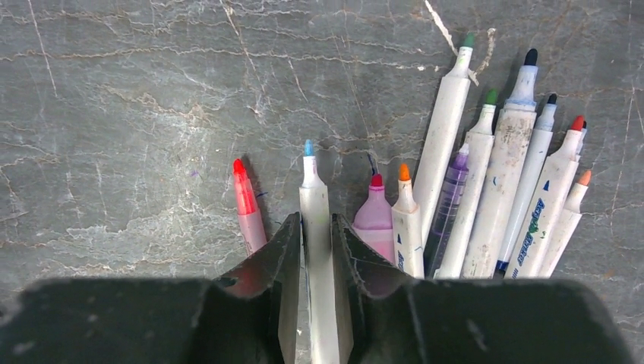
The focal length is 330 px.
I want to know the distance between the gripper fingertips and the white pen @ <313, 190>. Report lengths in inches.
0.6 in
